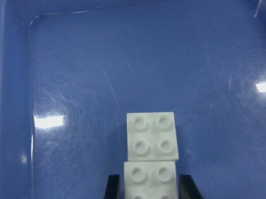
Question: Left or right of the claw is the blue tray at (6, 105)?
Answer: left

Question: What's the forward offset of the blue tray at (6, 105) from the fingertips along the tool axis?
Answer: 14 millimeters

